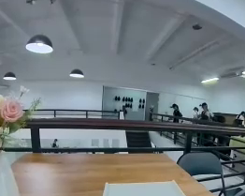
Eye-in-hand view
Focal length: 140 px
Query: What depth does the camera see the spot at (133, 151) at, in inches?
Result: 44.3 inches
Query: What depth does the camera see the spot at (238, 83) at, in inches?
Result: 185.6 inches
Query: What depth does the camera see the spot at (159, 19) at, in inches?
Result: 155.6 inches
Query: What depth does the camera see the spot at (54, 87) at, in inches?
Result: 244.5 inches
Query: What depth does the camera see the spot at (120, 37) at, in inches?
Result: 213.2 inches
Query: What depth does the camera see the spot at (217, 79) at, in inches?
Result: 216.3 inches
